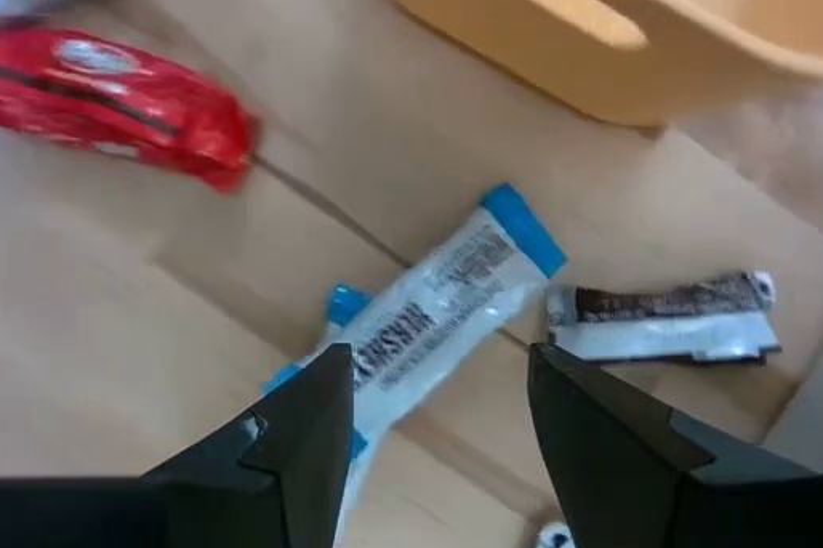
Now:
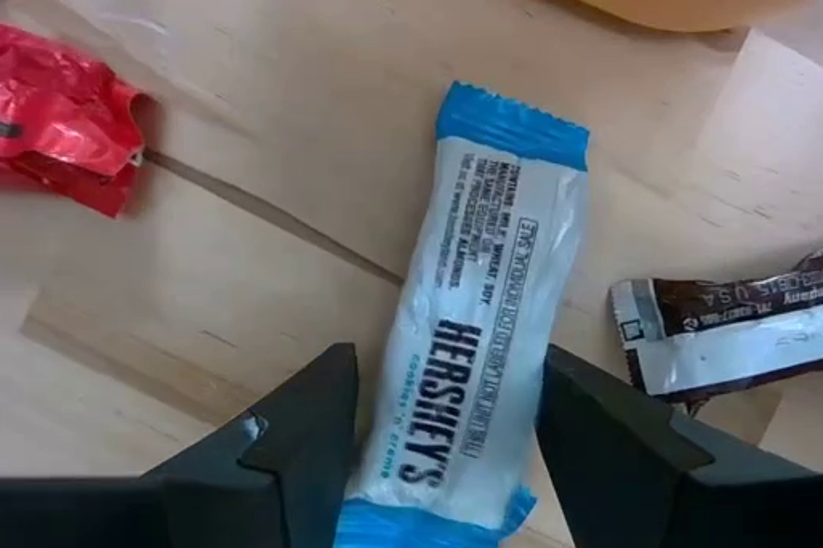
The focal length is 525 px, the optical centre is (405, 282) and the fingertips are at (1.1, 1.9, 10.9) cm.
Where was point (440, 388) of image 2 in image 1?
[391, 339]
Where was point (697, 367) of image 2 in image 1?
[592, 347]
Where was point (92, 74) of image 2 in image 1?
[227, 103]
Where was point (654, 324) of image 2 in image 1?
[570, 317]
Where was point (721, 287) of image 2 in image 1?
[616, 297]
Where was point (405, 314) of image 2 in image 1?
[397, 287]
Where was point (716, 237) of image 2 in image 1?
[624, 262]
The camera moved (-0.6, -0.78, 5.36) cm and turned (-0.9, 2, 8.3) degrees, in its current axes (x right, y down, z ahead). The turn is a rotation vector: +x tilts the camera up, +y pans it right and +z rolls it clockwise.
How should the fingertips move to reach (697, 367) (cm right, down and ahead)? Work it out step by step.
Match in image 1: (592, 347)
Lens distortion: small
Corrected for the turn = (592, 347) rotated by (0.9, -2, -8.3) degrees = (578, 312)
Shift in x = 578 - 697 = -119 px
Pixels from centre = 578 - 405 = 173 px
Depth = (focal length * move right - pixels from centre * move ahead) / shift = (525 * (-0.6) - 173 * 5.36) / (-119) = (-315 - 927.28) / (-119) = -1242.28 / (-119) = 10.4 cm
Right of the camera = (x - centre x) * depth / focal length = (697 - 405) * 10.4 / 525 = 5.8 cm
Down from the camera = (y - centre y) * depth / focal length = (367 - 282) * 10.4 / 525 = 1.7 cm
Offset = (right, down, depth) - fingertips = (5.8, 1.7, 10.4) - (1.1, 1.9, 10.9) = (4.7, -0.2, -0.5) cm
Would the fingertips close on that exact spot? maybe
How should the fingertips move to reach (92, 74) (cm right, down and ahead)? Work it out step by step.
Match in image 1: (227, 103)
Lens distortion: small
Corrected for the turn = (227, 103) rotated by (0.9, -2, -8.3) degrees = (180, 121)
Shift in x = 180 - 92 = 88 px
Pixels from centre = 180 - 405 = -225 px
Depth = (focal length * move right - pixels from centre * move ahead) / shift = (525 * (-0.6) - (-225) * 5.36) / 88 = (-315 - (-1206)) / 88 = 891 / 88 = 10.1 cm
Right of the camera = (x - centre x) * depth / focal length = (92 - 405) * 10.1 / 525 = -6.0 cm
Down from the camera = (y - centre y) * depth / focal length = (74 - 282) * 10.1 / 525 = -4.0 cm
Offset = (right, down, depth) - fingertips = (-6.0, -4.0, 10.1) - (1.1, 1.9, 10.9) = (-7.1, -5.9, -0.8) cm
Would the fingertips close on that exact spot? no
